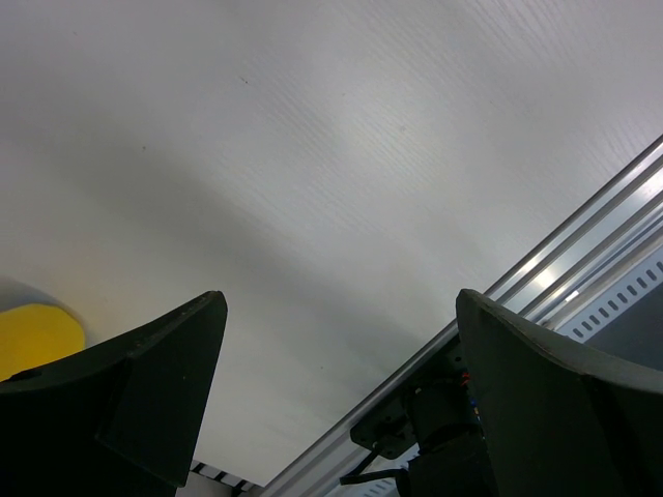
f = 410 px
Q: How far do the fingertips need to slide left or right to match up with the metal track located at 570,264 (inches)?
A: 8.4 in right
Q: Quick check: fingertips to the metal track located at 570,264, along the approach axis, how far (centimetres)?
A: 14.9 cm
